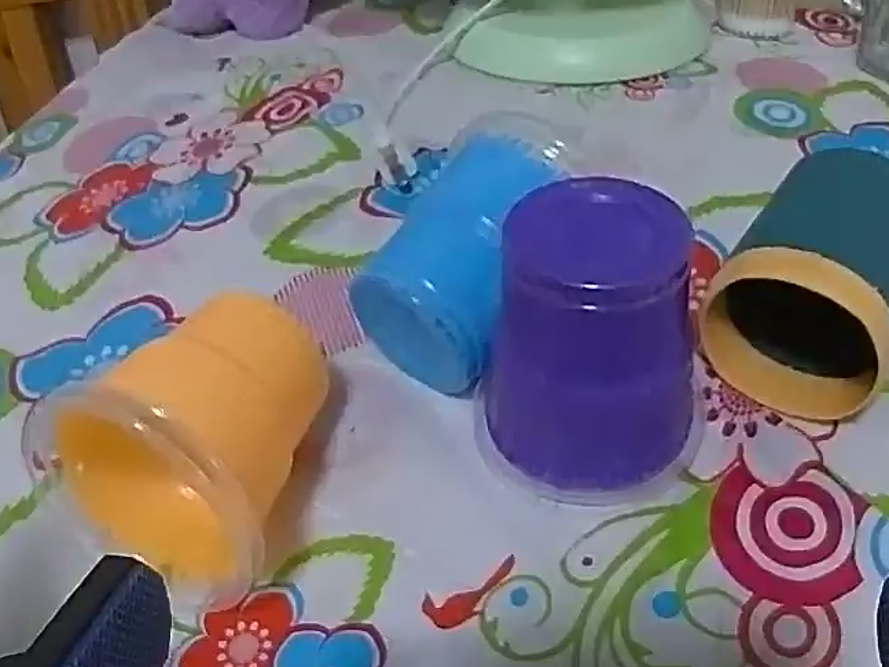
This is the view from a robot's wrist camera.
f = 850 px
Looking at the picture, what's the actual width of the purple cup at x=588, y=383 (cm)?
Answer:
5.6 cm
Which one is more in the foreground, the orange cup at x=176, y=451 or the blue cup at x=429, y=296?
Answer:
the orange cup
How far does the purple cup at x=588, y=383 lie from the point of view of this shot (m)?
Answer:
0.229 m
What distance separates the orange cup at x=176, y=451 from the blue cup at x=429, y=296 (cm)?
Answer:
9.4 cm
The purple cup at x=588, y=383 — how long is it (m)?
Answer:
0.094 m
